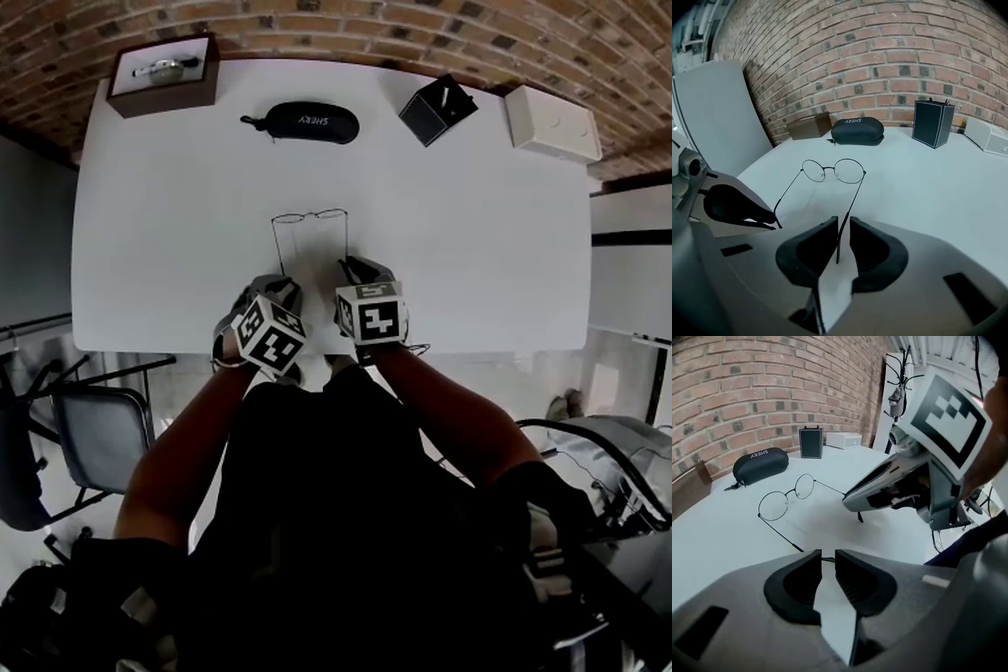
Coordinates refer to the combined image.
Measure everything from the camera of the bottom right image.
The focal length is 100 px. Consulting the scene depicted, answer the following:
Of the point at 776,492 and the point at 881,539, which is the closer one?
the point at 881,539

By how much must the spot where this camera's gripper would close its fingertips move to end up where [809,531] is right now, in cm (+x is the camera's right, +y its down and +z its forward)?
(-4.4, -0.5, 4.2)

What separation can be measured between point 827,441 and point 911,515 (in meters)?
0.611

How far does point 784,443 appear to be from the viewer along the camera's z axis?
0.394 metres

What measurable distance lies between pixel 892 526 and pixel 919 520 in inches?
3.55

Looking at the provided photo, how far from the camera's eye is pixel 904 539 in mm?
168

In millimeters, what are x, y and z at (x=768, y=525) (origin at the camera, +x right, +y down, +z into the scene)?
(-124, 38, 144)

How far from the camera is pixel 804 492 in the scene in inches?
8.61

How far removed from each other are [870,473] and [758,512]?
221 mm

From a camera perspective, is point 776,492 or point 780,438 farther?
point 780,438

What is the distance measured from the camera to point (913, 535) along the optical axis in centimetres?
17.6

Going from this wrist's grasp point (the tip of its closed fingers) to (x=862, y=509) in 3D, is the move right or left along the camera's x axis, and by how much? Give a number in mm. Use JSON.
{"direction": "right", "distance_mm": 38}

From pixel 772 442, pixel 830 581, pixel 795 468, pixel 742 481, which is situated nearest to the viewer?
pixel 830 581

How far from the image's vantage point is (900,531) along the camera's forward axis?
179mm

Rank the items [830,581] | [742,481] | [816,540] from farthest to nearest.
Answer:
[742,481], [816,540], [830,581]

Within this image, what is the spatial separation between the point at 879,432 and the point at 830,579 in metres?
1.395

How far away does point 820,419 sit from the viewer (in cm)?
47.2

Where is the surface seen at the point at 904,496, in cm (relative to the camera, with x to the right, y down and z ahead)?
(7.2, -0.7, 10.1)

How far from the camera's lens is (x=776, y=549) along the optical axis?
0.120 metres

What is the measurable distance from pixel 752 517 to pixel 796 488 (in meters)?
0.121

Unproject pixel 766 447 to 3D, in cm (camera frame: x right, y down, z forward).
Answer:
(-32.2, -25.4, 33.6)

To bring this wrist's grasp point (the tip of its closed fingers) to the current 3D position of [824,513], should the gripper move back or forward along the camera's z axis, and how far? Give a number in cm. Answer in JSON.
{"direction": "forward", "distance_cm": 7.5}

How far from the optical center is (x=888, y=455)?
0.613 meters

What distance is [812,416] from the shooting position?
1.385 feet

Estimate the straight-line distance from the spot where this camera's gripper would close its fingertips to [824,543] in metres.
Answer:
0.038

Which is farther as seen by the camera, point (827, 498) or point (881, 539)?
point (827, 498)

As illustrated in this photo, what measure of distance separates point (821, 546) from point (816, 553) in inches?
1.77
